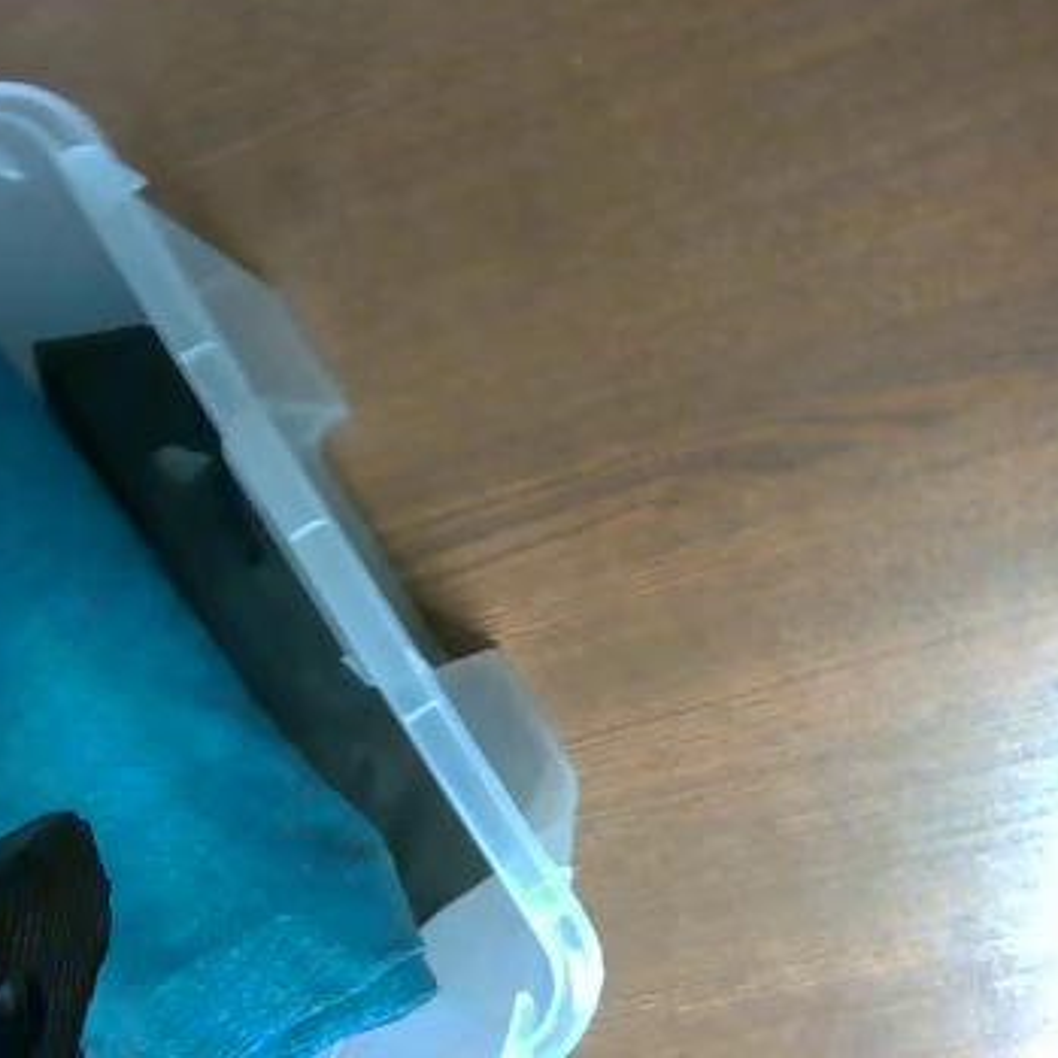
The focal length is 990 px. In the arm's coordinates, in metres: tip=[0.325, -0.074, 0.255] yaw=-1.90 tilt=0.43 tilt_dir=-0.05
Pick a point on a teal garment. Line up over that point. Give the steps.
Teal garment: at (7, 665)
Going straight down, the gripper lands at: (669, 591)
Error right in the image: about -0.161 m
Error up in the image: about -0.008 m
Image right, in the arm's axes = (cos(yaw), sin(yaw)) = (cos(-1.90), sin(-1.90)) = (-0.323, -0.946)
Image up, in the arm's axes = (-sin(yaw), cos(yaw)) = (0.946, -0.323)
Move = error right * image right + error up * image up = -0.161 * (-0.323, -0.946) + (-0.008) * (0.946, -0.323) = (0.044, 0.155) m
Target = tip + move = (0.325, -0.074) + (0.044, 0.155) = (0.369, 0.081) m
Distance to move = sqrt(0.044^2 + 0.155^2) = 0.161 m
Lined up already (within 0.02 m)? 0.161 >= 0.02, so no
